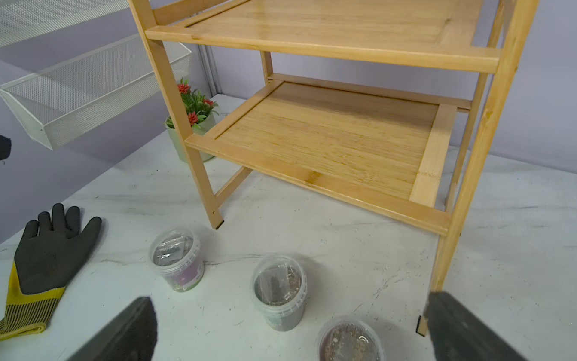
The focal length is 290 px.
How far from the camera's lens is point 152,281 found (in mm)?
465

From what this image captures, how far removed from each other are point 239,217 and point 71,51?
0.478 metres

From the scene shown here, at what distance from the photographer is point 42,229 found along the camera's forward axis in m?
0.538

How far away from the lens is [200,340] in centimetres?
39.6

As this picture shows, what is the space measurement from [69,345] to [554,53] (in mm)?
824

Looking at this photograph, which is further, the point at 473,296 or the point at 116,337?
the point at 473,296

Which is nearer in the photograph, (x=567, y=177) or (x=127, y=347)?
(x=127, y=347)

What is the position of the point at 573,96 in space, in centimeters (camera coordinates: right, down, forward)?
(47.7, -13.2, 47.0)

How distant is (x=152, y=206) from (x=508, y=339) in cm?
58.0

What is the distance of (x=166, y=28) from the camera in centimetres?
29.8

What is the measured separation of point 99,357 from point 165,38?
29.4 centimetres

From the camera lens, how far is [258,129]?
40.8 centimetres

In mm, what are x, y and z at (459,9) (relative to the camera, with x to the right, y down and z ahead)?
(147, -137, 233)

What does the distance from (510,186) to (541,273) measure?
0.160m

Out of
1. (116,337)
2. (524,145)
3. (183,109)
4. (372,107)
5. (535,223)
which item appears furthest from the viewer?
(524,145)

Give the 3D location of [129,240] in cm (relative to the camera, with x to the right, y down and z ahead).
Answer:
(-28.0, 9.6, 52.6)

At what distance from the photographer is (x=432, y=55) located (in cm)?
17.4

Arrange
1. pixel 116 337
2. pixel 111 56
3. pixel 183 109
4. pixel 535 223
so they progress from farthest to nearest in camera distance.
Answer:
1. pixel 111 56
2. pixel 535 223
3. pixel 183 109
4. pixel 116 337

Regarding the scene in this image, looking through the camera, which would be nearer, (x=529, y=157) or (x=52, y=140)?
(x=52, y=140)

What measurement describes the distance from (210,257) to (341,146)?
0.901 ft

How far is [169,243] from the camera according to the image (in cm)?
43.4

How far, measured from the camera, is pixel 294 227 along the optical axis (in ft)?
1.653

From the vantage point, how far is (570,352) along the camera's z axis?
34.2 cm
